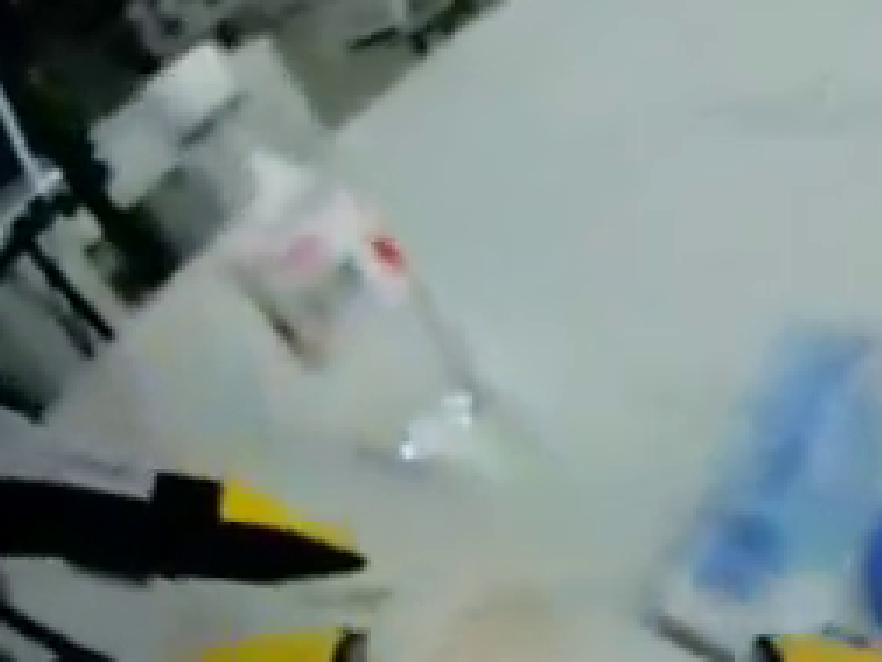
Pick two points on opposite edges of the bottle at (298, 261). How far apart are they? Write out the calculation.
True span ≈ 5.3 cm
Endpoints: (247, 295), (377, 211)
Span in the image = sqrt((377 - 247)^2 + (295 - 211)^2) = 155 px
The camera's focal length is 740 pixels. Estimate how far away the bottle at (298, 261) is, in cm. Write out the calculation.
Depth = focal length * true span / span in the image = 740 * 5.3 / 155 = 25.3 cm
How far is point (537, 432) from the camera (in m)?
0.277
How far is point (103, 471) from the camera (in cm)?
18.9
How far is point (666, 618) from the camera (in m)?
0.184
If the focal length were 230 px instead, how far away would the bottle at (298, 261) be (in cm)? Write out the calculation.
Depth = focal length * true span / span in the image = 230 * 5.3 / 155 = 7.9 cm
